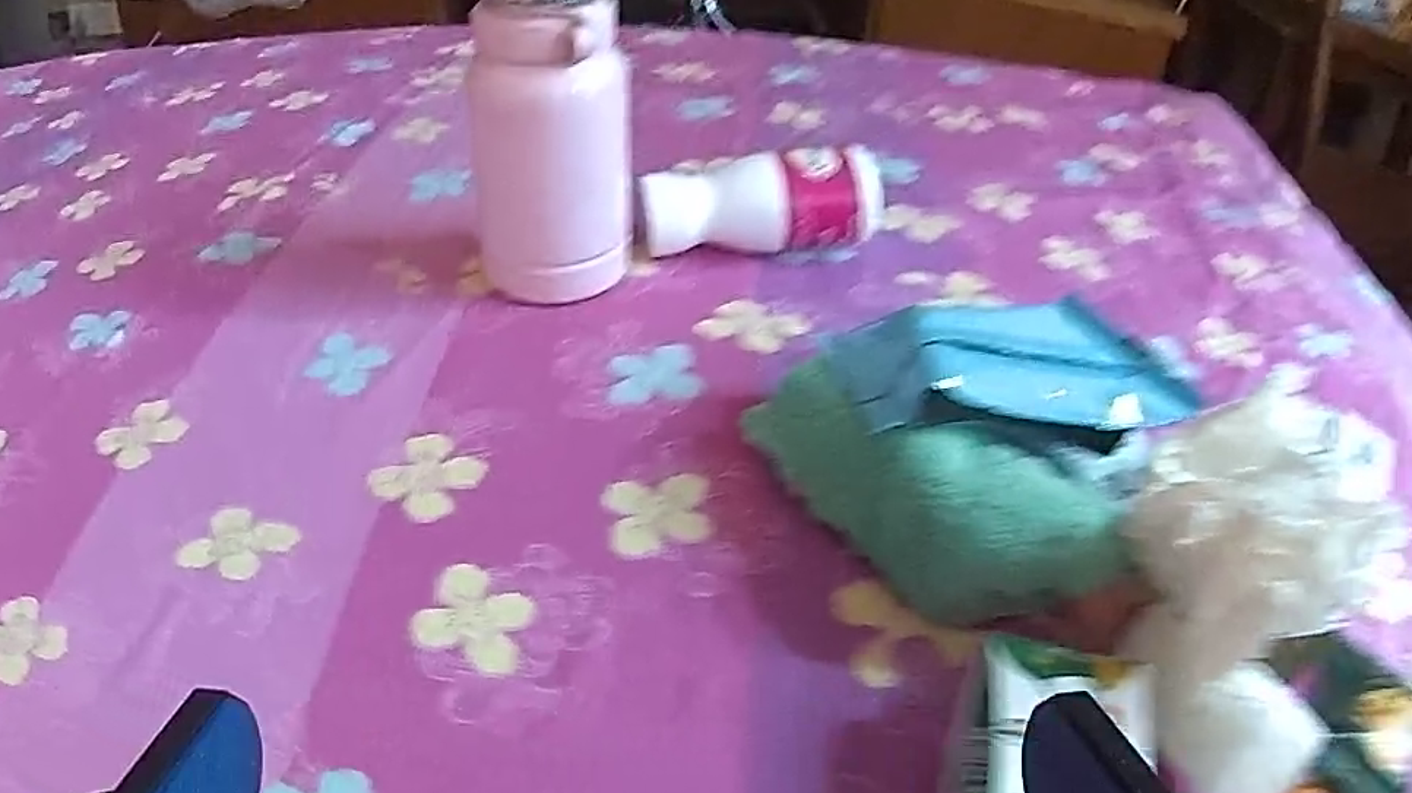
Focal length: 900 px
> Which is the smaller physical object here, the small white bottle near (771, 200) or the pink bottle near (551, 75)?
The small white bottle.
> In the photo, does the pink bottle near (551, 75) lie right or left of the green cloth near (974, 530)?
Left.
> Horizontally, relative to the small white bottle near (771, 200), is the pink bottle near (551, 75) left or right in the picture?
Left.
